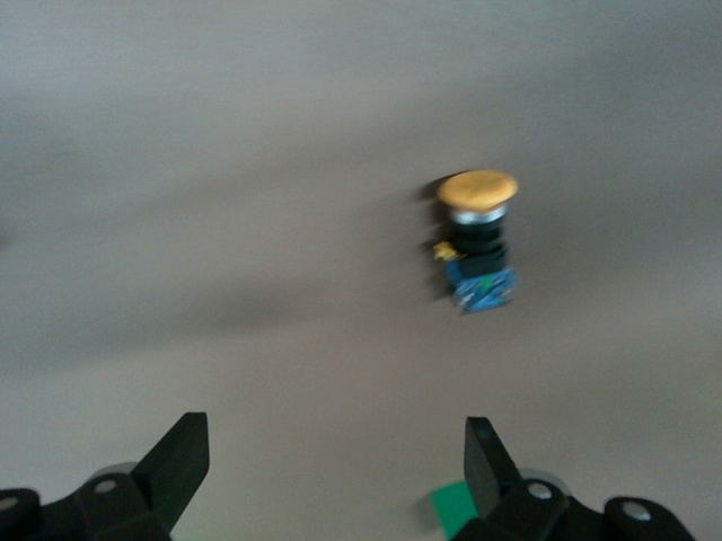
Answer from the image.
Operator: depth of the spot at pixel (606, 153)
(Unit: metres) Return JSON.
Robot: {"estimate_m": 0.262}
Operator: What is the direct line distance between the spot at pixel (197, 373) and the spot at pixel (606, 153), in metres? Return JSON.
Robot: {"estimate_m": 0.293}
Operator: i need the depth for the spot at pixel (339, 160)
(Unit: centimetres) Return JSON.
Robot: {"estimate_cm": 23.8}
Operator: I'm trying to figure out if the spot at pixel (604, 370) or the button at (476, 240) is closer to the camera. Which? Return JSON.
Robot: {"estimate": "button at (476, 240)"}
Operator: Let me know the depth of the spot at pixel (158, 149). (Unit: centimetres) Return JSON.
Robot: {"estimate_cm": 21.9}
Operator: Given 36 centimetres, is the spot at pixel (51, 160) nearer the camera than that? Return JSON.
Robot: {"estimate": true}
